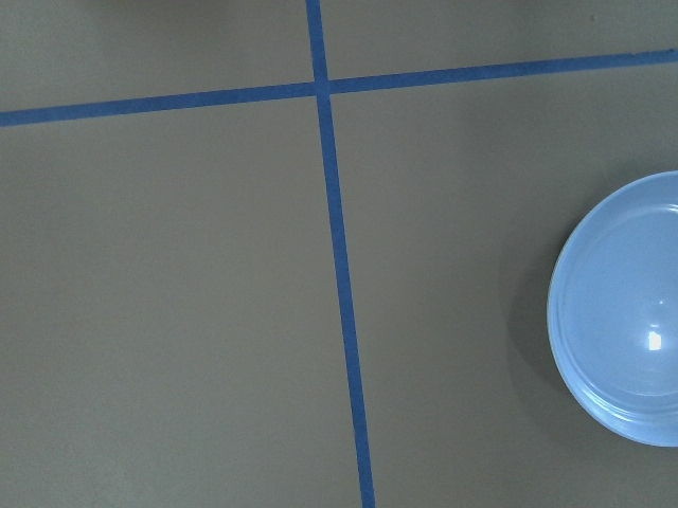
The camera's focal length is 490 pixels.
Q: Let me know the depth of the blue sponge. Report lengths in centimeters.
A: I'd need a view that shows the blue sponge, and this one doesn't.
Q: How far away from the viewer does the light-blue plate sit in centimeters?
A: Approximately 37.7 cm
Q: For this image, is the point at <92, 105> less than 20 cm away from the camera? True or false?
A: False
